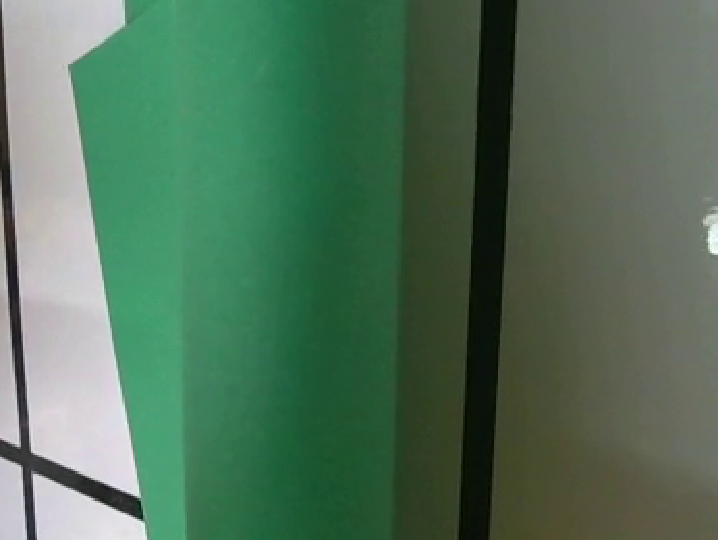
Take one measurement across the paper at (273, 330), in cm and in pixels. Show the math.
True span ≈ 1.4 cm
Edge pixels: (185, 330), (397, 330)
Apparent span = 397 − 185 = 212 px
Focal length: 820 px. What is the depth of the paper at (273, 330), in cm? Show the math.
Depth = focal length × true span / apparent span = 820 × 1.4 / 212 = 5.4 cm
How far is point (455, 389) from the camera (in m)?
0.095
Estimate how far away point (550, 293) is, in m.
0.085
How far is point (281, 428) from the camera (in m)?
0.053
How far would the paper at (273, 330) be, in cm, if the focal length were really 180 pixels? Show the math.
Depth = focal length × true span / apparent span = 180 × 1.4 / 212 = 1.2 cm
